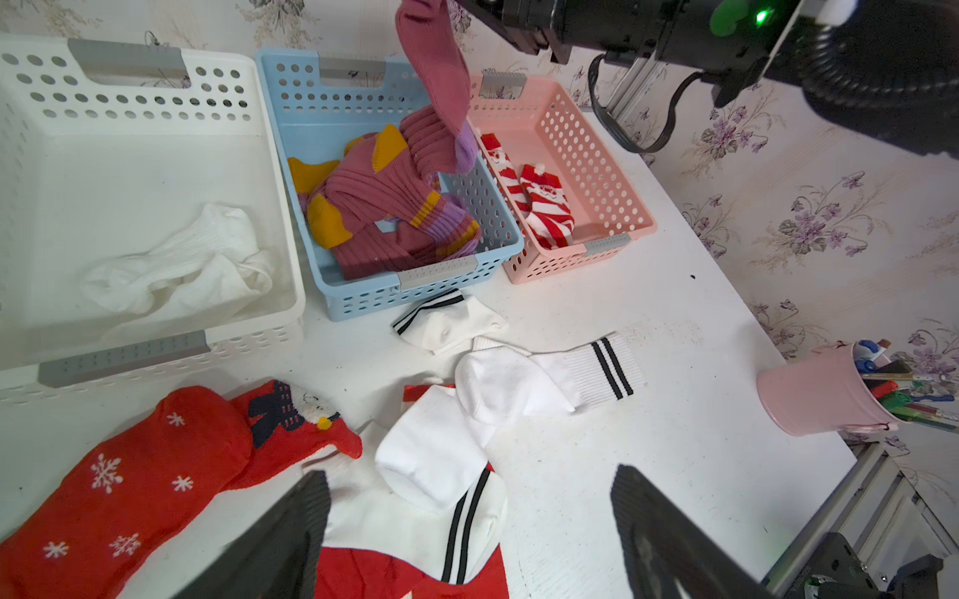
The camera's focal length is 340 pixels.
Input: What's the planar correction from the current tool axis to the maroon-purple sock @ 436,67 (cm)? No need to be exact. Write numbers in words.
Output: left: three centimetres / up: twelve centimetres
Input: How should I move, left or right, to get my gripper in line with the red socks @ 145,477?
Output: left
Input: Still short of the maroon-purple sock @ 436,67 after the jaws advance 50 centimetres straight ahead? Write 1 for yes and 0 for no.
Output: 0
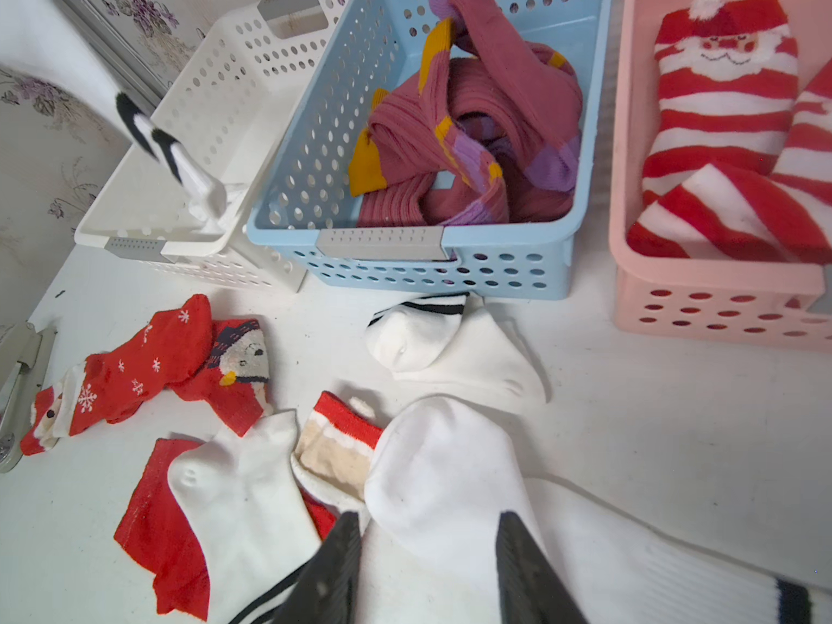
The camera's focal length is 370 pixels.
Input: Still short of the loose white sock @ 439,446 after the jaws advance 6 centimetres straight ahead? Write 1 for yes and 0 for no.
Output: 1
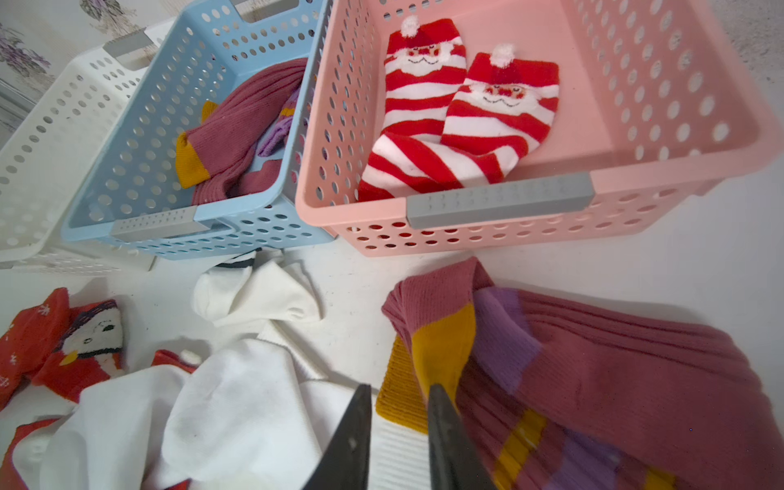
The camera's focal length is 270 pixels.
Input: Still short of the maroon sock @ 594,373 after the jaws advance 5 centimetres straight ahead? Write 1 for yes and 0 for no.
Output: 0
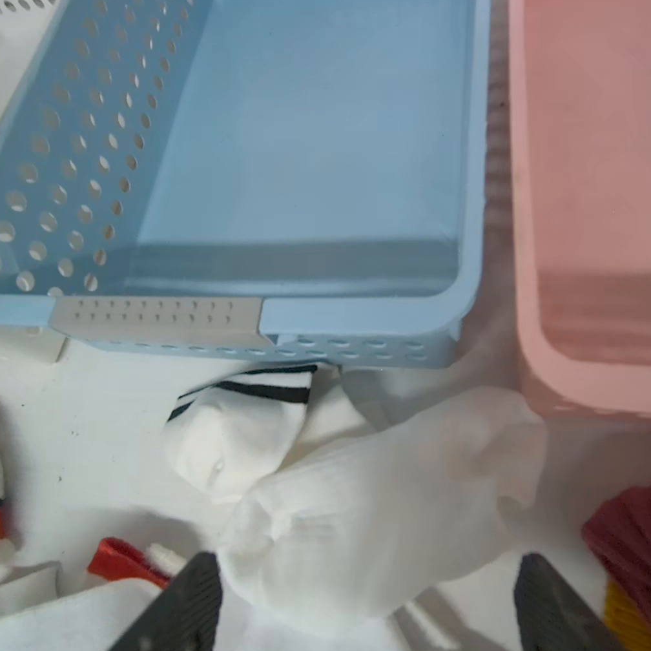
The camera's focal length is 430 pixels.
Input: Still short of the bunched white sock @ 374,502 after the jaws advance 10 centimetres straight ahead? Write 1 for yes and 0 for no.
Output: 0
